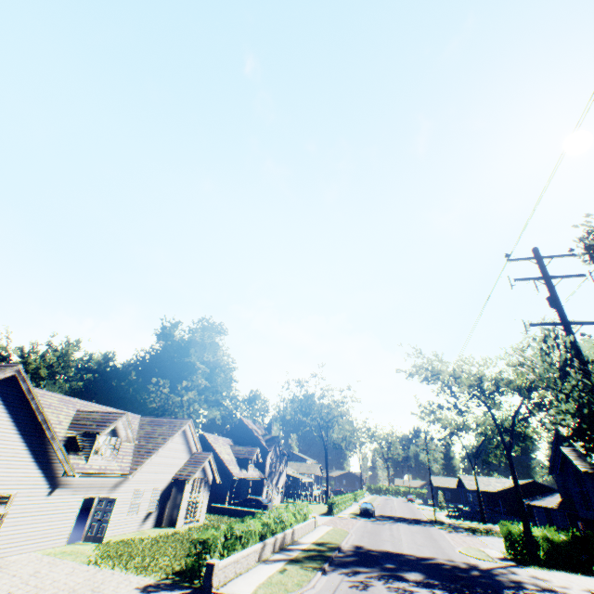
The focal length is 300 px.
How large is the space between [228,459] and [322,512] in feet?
51.5

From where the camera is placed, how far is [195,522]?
2519 cm

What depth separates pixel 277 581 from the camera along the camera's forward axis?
1361 cm

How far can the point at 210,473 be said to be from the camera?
27734mm

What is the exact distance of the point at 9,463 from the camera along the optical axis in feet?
46.2

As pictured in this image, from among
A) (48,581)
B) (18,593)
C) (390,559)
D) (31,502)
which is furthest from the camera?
(390,559)

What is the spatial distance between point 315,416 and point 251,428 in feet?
44.6

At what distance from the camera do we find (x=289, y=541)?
69.7 ft

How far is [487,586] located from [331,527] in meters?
16.2

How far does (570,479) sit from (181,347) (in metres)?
67.8

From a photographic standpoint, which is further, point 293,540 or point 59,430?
point 293,540

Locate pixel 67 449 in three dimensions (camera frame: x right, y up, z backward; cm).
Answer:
(-1362, -905, -1761)

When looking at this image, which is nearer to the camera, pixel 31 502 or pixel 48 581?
pixel 48 581

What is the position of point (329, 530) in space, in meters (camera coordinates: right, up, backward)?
(2.96, -21.56, -27.44)

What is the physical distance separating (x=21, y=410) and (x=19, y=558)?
6567mm

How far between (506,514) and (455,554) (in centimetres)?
3992

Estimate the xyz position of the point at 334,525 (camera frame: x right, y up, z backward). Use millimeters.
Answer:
(3864, -23519, -30531)

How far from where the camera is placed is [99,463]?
18688 mm

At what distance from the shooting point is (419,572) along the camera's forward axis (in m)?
17.5

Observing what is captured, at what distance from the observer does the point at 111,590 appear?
11.4 m

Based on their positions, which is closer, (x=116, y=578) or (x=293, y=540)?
(x=116, y=578)

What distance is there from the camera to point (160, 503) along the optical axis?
23.0 m

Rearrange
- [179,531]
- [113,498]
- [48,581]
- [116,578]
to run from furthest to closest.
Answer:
[179,531] > [113,498] > [116,578] > [48,581]
